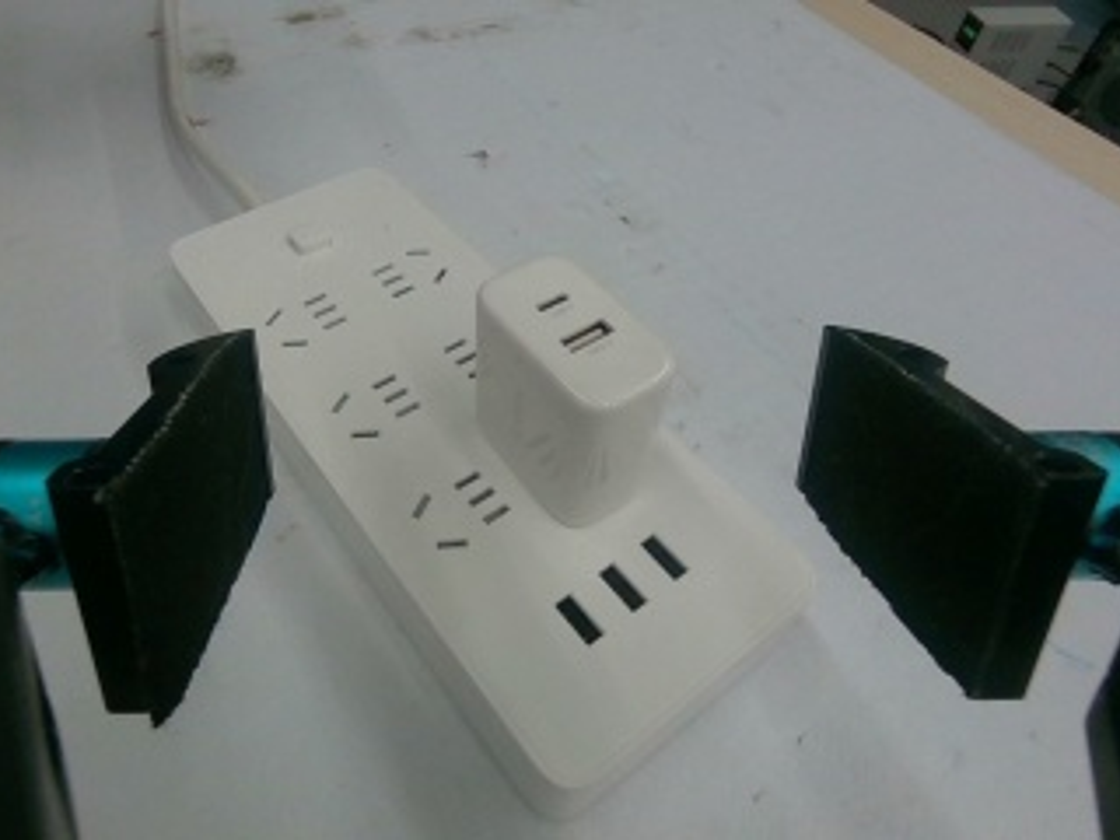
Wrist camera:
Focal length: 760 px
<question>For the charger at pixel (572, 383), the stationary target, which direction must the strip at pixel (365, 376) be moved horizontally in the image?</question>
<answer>right</answer>
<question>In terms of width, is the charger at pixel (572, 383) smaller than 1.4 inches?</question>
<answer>no</answer>
